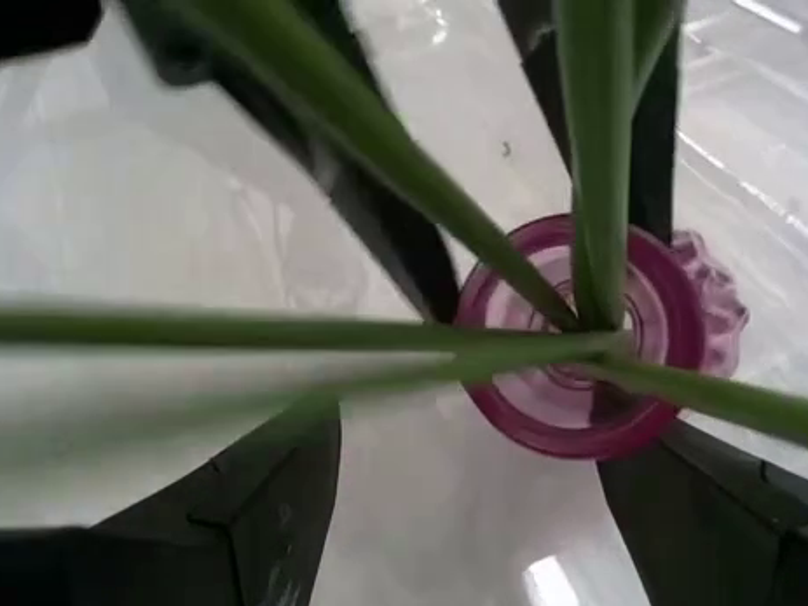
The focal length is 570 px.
### Which way must you shift to be aligned with the green stem seen at column 255, row 28: left or right?
Left

### Operator check: the pink vase left or right of TCP?
Right

### On the wrist camera, does the arm need to shift up or down to be pointed dead at the green stem seen at column 255, row 28?
Up

### by how far is the pink vase above or below the gripper axis in the wrist cam image
[millimeters] Spell it out.
Up by eight millimetres

